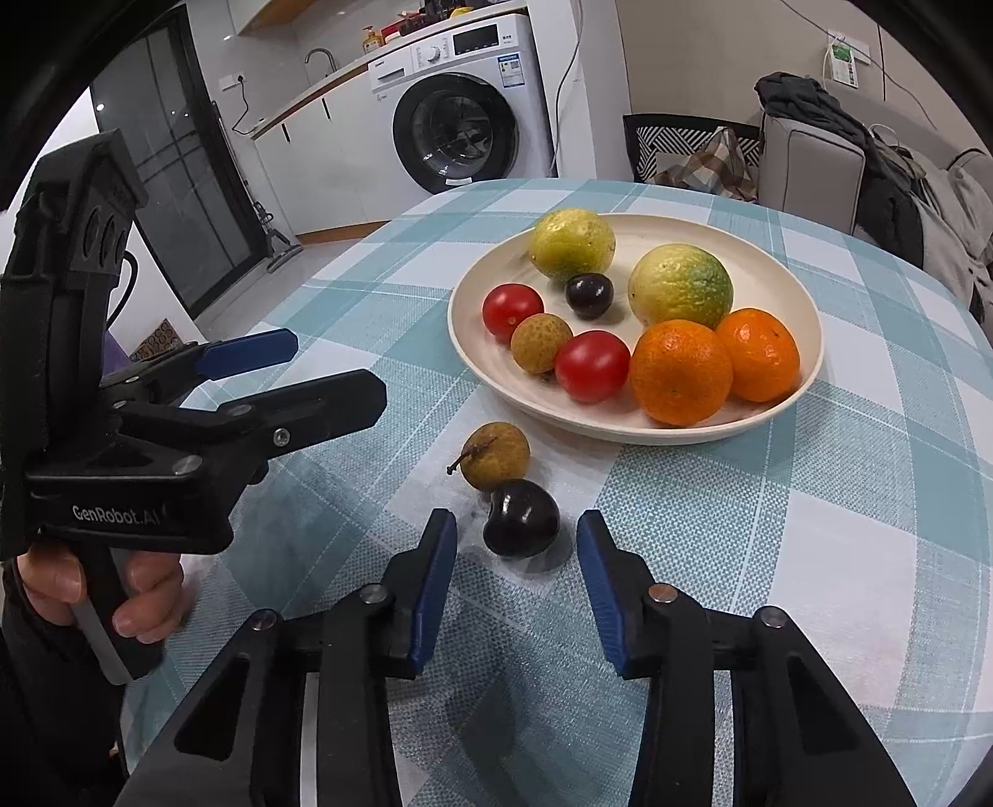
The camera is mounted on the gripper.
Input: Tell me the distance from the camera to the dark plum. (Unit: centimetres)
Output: 11.7
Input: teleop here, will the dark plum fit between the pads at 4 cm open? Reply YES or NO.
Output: YES.
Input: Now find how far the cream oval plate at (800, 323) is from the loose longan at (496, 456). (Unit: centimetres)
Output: 16.8
